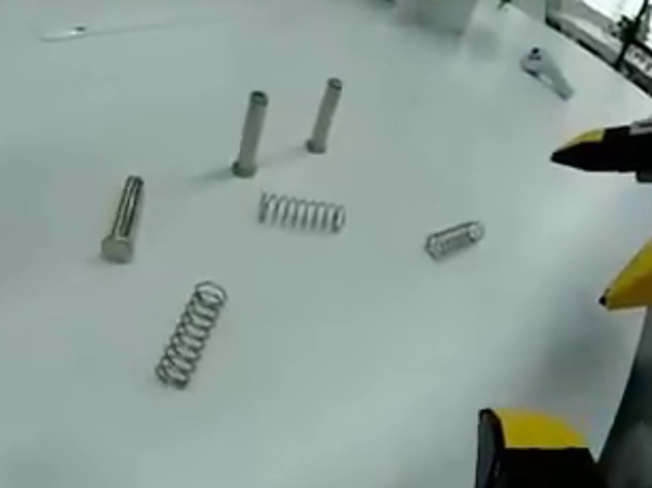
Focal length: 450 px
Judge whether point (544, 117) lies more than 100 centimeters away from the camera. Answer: No.
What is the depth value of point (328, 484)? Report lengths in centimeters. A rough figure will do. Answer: Estimated at 17 centimeters.
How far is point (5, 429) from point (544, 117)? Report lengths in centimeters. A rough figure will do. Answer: They're about 70 centimeters apart.
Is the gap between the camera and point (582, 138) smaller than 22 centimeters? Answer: No.
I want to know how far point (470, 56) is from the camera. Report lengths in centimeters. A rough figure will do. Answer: I'd estimate 71 centimeters.
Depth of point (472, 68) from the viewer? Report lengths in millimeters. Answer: Estimated at 650 millimeters.
